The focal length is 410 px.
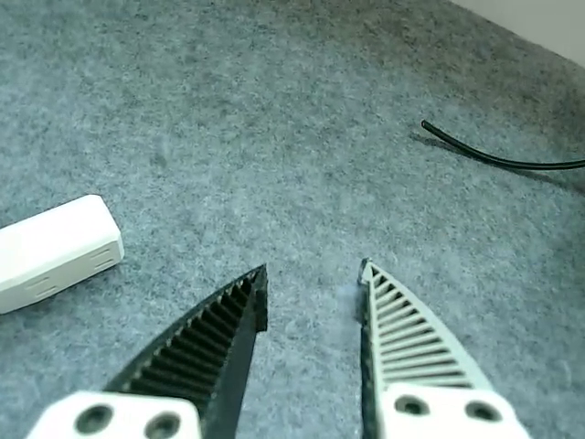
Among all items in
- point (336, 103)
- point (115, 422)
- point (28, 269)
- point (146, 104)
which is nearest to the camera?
point (115, 422)

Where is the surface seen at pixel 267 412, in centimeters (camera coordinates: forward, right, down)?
(16.2, -1.0, 7.5)

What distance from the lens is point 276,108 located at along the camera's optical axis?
228mm

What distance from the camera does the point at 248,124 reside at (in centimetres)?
21.8

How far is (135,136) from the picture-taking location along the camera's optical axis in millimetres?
195

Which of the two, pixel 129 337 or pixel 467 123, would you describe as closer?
pixel 129 337

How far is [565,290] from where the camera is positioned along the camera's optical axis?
0.769 ft

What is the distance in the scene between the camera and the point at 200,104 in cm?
21.4

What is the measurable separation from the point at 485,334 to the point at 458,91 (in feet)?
0.534

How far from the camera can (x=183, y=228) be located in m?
0.183

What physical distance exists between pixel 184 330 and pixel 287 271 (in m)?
0.095

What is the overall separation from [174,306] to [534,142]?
25.7cm

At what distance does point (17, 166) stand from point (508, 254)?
0.813ft

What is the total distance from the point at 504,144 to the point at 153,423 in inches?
10.75

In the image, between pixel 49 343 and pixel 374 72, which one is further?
pixel 374 72

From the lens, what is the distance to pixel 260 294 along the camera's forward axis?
0.395 feet

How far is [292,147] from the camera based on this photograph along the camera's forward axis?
8.67 inches

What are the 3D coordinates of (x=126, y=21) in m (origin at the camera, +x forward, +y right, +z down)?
(0.222, -0.089, -0.106)

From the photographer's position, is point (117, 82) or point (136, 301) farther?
point (117, 82)

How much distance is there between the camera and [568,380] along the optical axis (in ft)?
0.687

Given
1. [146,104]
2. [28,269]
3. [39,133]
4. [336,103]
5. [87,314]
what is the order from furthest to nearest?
[336,103] → [146,104] → [39,133] → [87,314] → [28,269]

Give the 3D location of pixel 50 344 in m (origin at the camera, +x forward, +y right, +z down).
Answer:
(0.150, -0.088, 0.045)

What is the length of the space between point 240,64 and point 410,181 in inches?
4.60
